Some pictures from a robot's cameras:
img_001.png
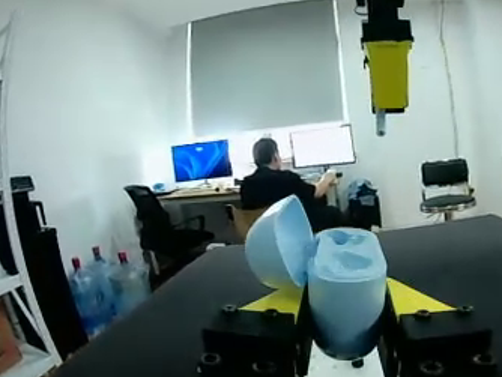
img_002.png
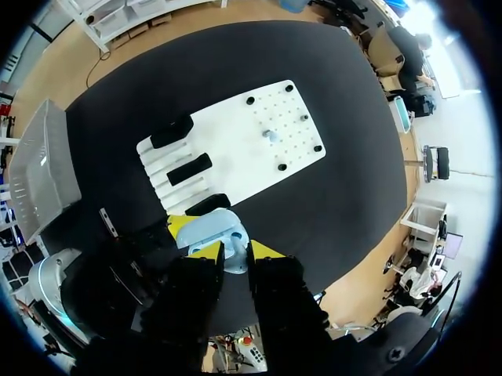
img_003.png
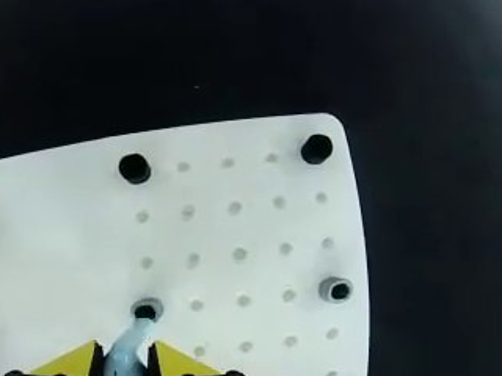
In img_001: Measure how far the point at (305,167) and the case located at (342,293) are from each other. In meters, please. 2.6 m
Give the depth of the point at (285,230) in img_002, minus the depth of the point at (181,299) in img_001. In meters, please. -0.2 m
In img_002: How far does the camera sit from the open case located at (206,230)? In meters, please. 0.1 m
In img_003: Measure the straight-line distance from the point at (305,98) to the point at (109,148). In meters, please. 0.1 m
